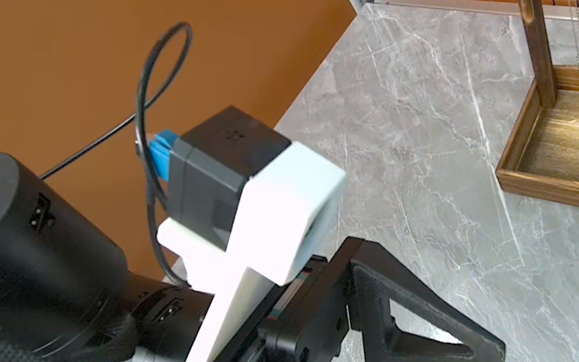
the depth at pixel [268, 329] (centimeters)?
Approx. 18.6 centimeters.
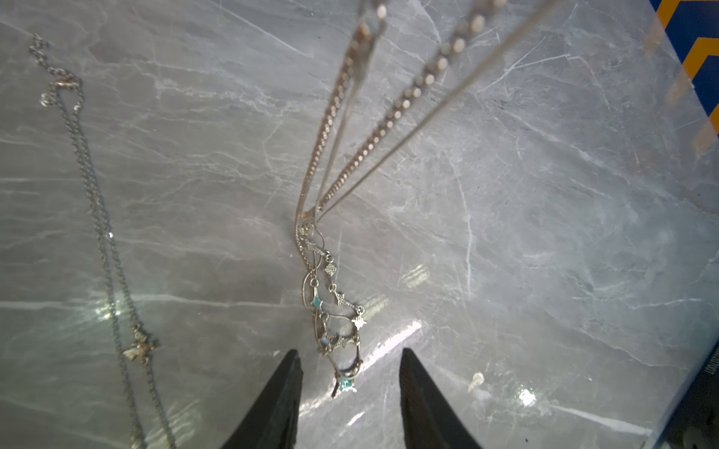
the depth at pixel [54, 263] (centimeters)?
Approx. 10.9 centimeters.
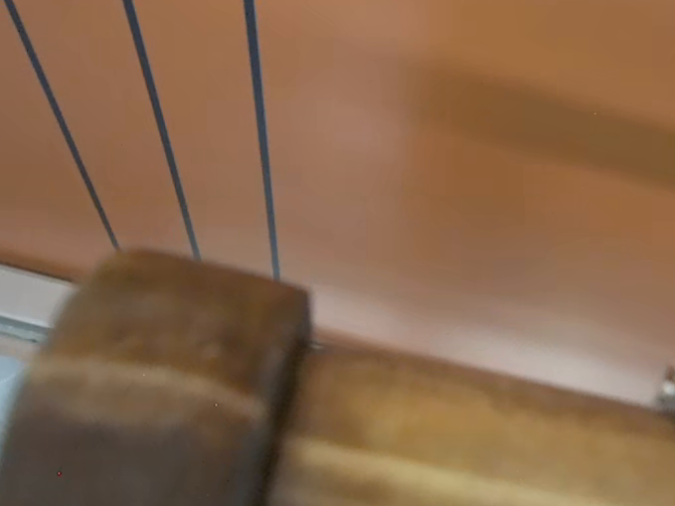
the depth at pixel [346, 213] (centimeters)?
Approx. 25.0 centimeters.
